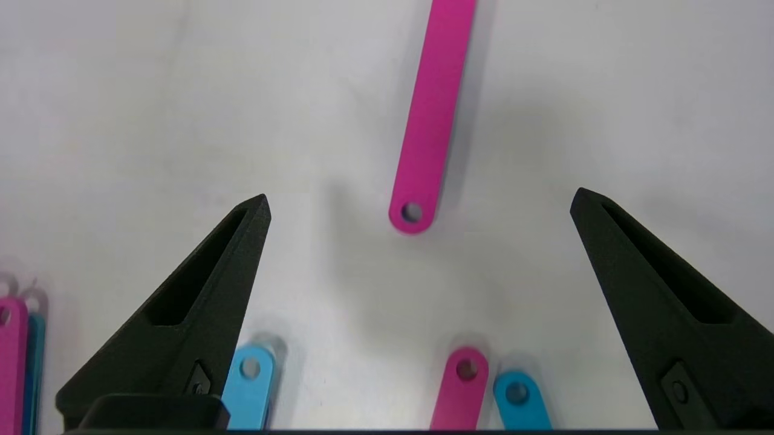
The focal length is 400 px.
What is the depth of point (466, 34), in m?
0.177
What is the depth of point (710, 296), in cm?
8.1
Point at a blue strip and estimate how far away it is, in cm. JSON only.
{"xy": [517, 391], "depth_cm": 16.3}
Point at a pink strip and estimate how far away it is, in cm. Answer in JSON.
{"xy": [442, 62], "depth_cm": 17.6}
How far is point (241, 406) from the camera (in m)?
0.165
